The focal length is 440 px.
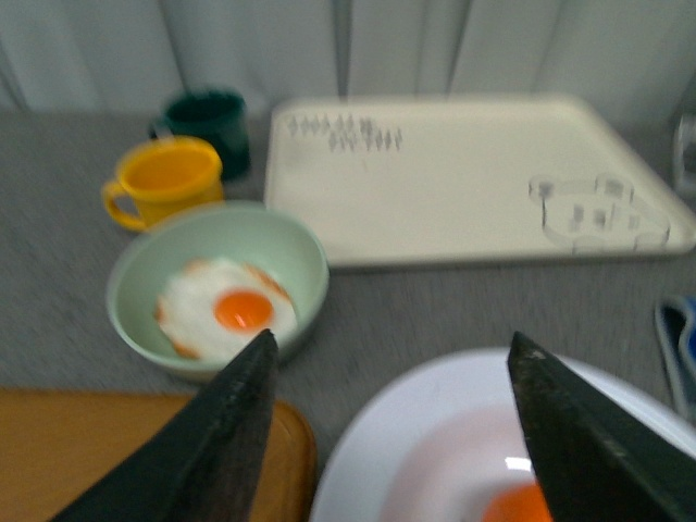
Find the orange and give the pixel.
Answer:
(517, 506)

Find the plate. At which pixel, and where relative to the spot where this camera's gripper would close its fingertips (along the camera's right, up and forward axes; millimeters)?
(435, 436), offset (39, -76, 139)

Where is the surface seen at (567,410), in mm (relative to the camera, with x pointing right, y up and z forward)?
(39, -25, 77)

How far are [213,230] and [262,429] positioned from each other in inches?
10.06

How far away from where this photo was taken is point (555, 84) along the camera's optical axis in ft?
1.691

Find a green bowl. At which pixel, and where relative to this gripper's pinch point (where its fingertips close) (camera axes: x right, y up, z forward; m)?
[306, 256], offset (-0.039, 0.026, 0.202)

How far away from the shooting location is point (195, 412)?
0.072 m

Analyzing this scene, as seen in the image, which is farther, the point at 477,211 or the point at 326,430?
the point at 477,211

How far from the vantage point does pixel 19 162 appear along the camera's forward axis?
0.466 m

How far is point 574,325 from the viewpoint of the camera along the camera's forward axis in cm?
32.6

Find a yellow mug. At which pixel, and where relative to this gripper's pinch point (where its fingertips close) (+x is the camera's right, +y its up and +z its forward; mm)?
[169, 179], offset (-161, 93, 265)

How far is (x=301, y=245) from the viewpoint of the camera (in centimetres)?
30.8

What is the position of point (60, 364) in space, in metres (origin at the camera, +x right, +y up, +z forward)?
(-0.192, -0.065, 0.288)

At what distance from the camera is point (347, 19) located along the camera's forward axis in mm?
472

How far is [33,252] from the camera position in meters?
0.366

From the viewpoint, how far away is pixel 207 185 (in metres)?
0.337

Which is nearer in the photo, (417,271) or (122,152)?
(417,271)

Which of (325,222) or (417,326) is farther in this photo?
(325,222)

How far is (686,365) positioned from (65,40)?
0.672 meters

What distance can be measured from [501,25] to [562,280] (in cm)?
29.4

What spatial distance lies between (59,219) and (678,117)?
693mm
